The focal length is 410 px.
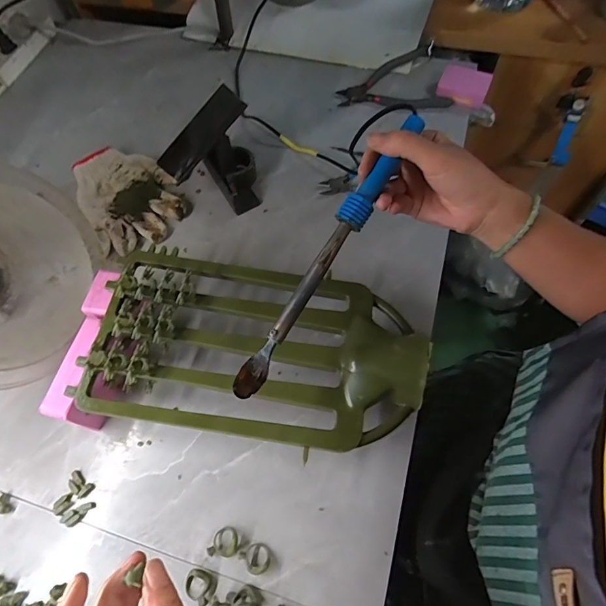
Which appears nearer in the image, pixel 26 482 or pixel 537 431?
pixel 537 431

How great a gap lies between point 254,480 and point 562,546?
275 millimetres

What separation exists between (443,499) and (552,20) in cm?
80.6

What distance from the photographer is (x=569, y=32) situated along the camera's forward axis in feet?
2.275

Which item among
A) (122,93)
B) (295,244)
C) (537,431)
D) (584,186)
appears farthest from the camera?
(584,186)

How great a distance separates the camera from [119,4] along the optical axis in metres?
0.855

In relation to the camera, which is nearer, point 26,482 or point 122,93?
point 26,482

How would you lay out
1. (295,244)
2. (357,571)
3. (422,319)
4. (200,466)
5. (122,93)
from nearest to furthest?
(357,571)
(200,466)
(422,319)
(295,244)
(122,93)

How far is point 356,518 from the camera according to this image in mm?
404

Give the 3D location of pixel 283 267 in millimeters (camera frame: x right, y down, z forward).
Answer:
(-27, -48, 560)

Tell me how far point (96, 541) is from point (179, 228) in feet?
1.268

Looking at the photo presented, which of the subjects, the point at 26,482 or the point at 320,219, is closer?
the point at 26,482

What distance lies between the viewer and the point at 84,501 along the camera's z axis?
1.402ft

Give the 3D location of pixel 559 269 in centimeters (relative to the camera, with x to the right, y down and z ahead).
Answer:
(24.2, -3.2, 39.1)

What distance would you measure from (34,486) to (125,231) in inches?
12.87

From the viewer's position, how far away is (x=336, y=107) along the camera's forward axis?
69.2 cm

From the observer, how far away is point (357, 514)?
1.332 feet

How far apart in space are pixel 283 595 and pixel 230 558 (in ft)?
0.192

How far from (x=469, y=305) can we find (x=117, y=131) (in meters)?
1.036

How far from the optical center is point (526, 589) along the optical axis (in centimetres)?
29.3

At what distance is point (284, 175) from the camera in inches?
24.30

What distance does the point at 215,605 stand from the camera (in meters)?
0.373

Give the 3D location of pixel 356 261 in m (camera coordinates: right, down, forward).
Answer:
(0.069, -0.053, 0.528)
